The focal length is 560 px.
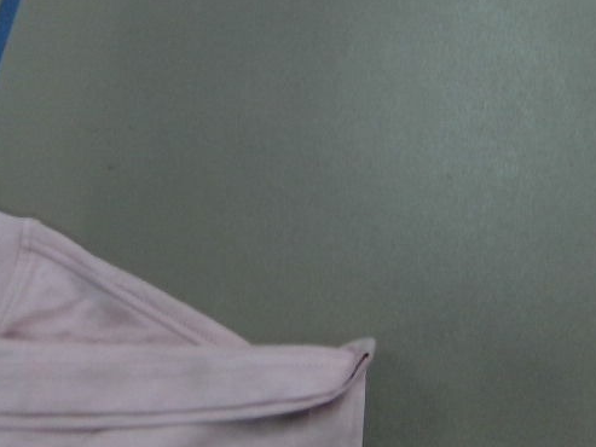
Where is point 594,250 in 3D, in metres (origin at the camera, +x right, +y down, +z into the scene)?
(0.121, 0.011, 0.231)

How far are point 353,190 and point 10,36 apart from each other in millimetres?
187

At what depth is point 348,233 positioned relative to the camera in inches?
9.31

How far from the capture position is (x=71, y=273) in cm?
23.9

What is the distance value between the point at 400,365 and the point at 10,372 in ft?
0.521

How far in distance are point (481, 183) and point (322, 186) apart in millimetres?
68

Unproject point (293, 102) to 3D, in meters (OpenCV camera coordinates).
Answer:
(-0.002, -0.055, 0.253)

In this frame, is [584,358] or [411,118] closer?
[584,358]

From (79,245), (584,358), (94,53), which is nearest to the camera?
(584,358)

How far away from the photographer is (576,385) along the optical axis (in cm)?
21.9

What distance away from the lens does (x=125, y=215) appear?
244 mm

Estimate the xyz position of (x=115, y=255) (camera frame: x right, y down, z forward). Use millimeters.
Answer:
(-79, 14, 240)

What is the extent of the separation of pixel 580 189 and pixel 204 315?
0.544ft

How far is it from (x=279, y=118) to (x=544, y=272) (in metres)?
0.129

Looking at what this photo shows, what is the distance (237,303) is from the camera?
231 millimetres

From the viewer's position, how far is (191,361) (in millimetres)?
218

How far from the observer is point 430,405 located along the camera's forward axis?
0.220m

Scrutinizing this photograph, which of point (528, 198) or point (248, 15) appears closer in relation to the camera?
point (528, 198)

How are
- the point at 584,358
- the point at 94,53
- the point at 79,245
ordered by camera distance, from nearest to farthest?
1. the point at 584,358
2. the point at 79,245
3. the point at 94,53

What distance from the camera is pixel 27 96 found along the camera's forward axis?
26.2 centimetres

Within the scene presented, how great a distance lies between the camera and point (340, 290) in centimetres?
23.1

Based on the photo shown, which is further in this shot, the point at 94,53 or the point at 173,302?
the point at 94,53

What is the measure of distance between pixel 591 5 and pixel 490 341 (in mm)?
164
